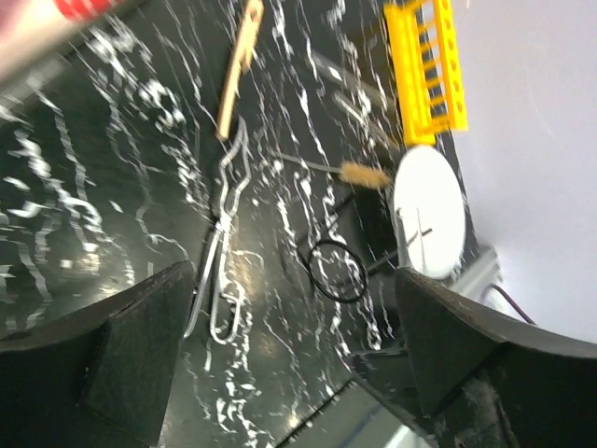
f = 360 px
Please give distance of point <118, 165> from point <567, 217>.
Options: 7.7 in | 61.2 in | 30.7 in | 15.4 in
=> 30.7 in
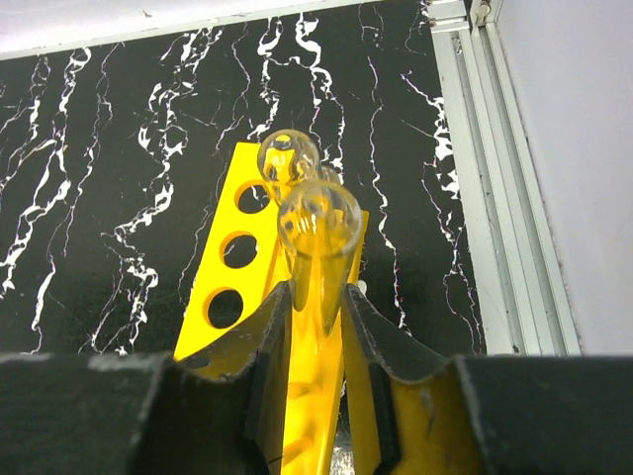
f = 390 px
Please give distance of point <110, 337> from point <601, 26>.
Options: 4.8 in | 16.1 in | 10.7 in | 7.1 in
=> 16.1 in
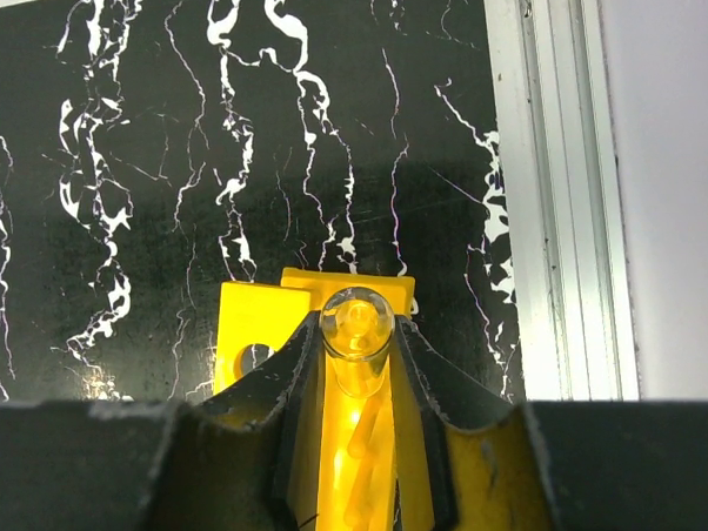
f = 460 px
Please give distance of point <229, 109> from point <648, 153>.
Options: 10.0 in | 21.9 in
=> 10.0 in
